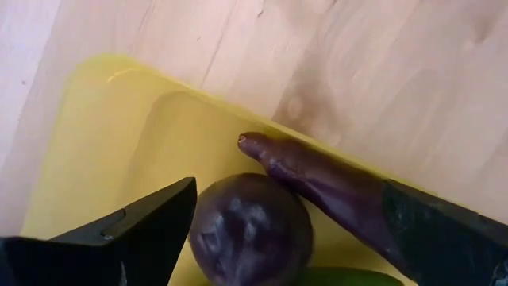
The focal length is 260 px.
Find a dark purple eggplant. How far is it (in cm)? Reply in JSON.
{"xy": [341, 187], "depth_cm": 11.9}
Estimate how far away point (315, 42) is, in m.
0.15
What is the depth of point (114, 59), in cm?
15.6
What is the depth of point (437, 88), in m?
0.16
